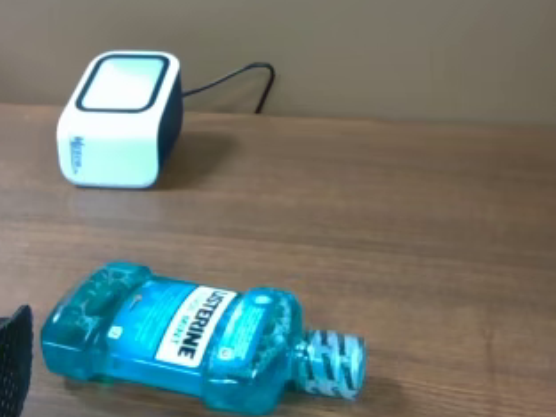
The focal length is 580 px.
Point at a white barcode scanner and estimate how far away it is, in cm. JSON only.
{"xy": [121, 119], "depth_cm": 48.4}
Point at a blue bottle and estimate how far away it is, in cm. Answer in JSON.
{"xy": [212, 343], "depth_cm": 28.1}
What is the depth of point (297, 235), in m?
0.439
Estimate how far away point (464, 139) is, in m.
0.582
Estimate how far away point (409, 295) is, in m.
0.377
